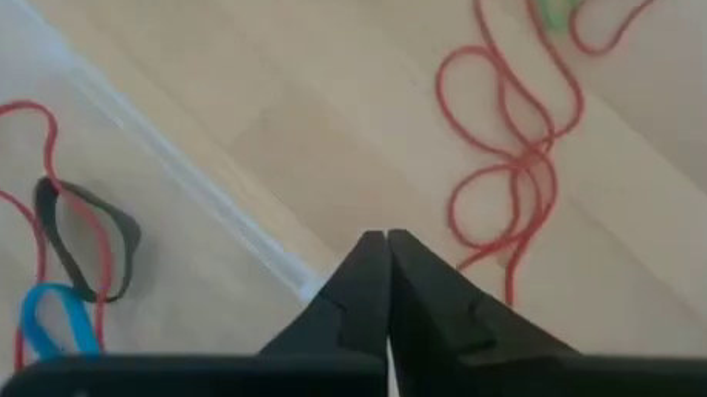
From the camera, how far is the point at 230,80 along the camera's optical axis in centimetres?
22.1

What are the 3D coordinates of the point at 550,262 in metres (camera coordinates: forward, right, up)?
(0.228, 0.087, -0.028)

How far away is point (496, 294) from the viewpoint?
0.731 feet

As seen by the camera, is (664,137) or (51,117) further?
(664,137)

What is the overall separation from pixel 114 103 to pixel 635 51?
246 mm

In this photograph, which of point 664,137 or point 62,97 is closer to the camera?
point 62,97

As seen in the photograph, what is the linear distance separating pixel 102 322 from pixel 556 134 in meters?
0.214

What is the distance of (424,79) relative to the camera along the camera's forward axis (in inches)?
9.14

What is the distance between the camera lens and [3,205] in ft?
0.660

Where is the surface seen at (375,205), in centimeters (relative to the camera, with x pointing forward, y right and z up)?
(22.1, 0.9, -0.3)

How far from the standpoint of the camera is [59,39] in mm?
214

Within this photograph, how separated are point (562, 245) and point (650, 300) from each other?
1.84 inches

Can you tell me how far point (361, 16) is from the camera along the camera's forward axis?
233mm

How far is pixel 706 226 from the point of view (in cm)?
23.9

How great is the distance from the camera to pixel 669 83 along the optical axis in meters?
0.247

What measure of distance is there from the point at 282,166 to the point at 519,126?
111mm

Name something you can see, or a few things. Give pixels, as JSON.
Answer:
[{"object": "black band", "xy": [79, 240]}, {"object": "red band", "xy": [10, 153]}]

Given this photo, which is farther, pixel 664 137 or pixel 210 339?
pixel 664 137
